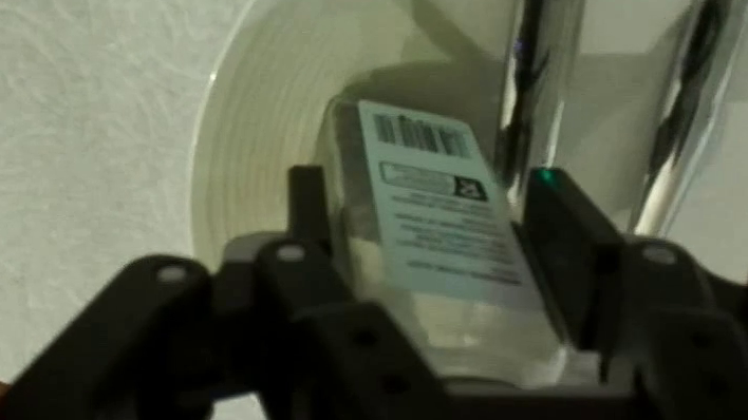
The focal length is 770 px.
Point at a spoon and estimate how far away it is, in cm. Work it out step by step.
Pixel: (552, 24)
Edge pixels: (512, 33), (577, 47)
Apparent size = sqrt((577 - 512)^2 + (47 - 33)^2) = 66 px
Physical size: about 1.7 cm
Depth = focal length * physical size / apparent size = 770 * 1.7 / 66 = 19.8 cm
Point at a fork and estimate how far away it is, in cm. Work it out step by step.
Pixel: (710, 59)
Edge pixels: (671, 68), (726, 87)
Apparent size = sqrt((726 - 671)^2 + (87 - 68)^2) = 58 px
Physical size: about 1.5 cm
Depth = focal length * physical size / apparent size = 770 * 1.5 / 58 = 19.9 cm
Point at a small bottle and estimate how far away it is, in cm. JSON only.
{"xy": [446, 204], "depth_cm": 16.3}
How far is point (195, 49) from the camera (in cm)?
21.9
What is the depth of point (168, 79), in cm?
22.3
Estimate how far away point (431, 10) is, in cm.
20.0
